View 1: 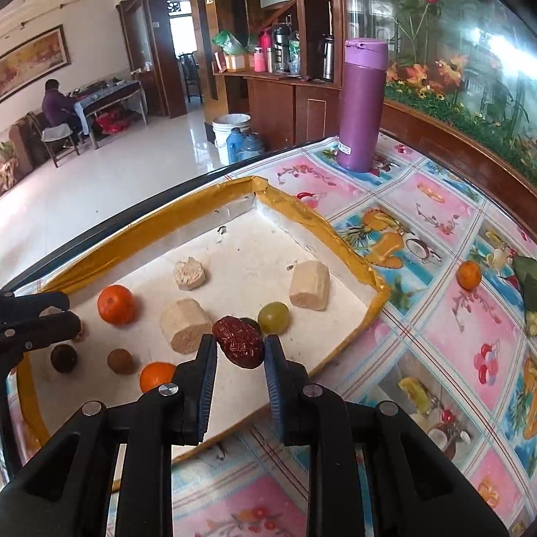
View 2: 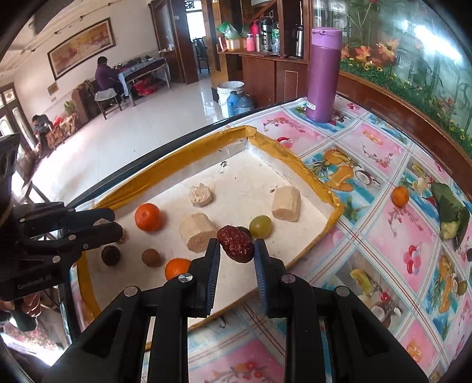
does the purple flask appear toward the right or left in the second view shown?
right
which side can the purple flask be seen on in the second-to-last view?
right
